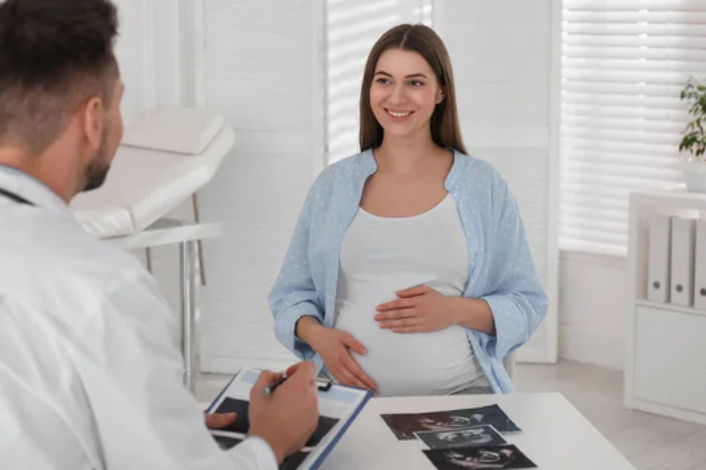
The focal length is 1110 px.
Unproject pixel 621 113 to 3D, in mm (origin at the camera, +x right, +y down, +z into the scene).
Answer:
(1044, -472, 4331)

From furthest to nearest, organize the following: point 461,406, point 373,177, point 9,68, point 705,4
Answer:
point 705,4 → point 373,177 → point 461,406 → point 9,68

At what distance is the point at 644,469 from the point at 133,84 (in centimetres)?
240

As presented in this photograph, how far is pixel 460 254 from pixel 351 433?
594mm

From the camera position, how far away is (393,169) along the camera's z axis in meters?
2.32

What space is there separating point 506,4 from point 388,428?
282cm

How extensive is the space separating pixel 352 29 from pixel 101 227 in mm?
1433

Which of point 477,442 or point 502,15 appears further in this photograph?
point 502,15

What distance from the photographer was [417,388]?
2.15m

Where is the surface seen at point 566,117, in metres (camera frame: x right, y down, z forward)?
(0.86, -0.47, 4.49)

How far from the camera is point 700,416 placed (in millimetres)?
3758

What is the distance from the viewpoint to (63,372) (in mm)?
1072

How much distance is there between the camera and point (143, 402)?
1.10 metres

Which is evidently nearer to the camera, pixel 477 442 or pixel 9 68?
pixel 9 68

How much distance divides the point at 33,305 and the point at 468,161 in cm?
137

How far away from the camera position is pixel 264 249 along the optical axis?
4.33 metres

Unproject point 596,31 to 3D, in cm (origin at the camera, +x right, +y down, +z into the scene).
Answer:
(95, -80, 436)

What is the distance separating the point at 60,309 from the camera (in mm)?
1067

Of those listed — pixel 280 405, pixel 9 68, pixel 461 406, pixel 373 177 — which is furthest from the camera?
pixel 373 177

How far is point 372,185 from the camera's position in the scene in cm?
232

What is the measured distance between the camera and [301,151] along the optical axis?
167 inches

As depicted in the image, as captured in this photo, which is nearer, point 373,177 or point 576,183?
point 373,177

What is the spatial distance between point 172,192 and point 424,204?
57.8 inches
